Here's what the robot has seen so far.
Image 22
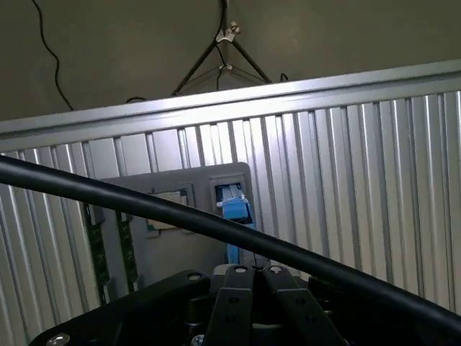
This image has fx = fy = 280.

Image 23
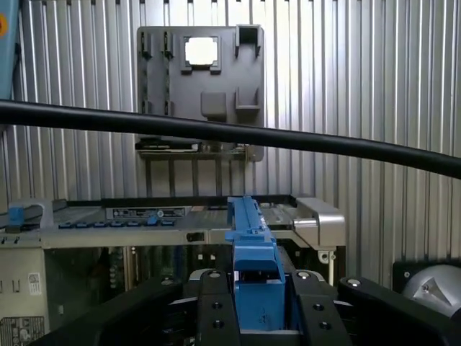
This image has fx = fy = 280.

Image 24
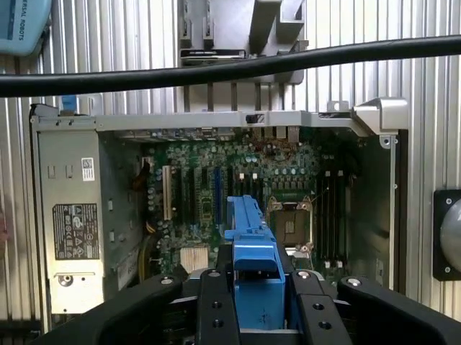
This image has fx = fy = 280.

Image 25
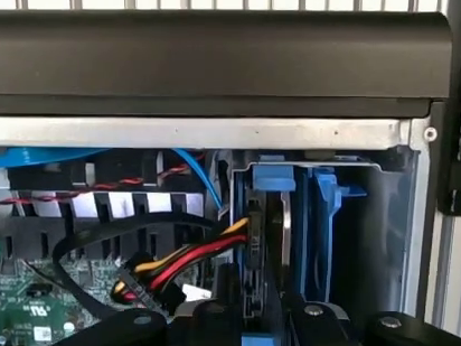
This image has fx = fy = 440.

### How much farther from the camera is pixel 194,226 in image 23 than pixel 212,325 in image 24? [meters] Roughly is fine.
0.26 m

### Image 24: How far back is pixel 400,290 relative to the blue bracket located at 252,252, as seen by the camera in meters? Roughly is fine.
0.20 m

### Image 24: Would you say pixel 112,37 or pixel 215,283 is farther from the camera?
pixel 112,37

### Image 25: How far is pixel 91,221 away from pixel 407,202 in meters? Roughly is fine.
0.16 m

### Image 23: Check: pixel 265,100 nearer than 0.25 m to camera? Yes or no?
no

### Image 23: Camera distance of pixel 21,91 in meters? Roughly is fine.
0.47 m

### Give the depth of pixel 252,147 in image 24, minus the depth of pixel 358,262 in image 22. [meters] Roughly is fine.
0.10 m

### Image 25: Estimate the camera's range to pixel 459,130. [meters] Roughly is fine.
0.31 m

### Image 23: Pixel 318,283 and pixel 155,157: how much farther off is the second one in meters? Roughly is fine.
0.37 m

